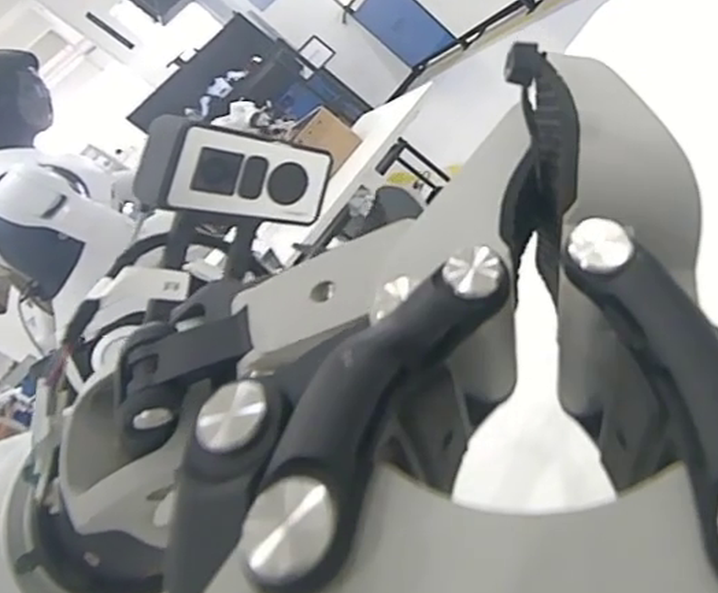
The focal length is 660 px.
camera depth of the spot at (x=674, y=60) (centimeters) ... 42.2
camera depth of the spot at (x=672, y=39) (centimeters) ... 44.8
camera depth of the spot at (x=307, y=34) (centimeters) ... 514.7
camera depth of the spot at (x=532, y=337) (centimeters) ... 39.7
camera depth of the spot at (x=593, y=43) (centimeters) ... 60.6
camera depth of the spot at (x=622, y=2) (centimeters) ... 60.4
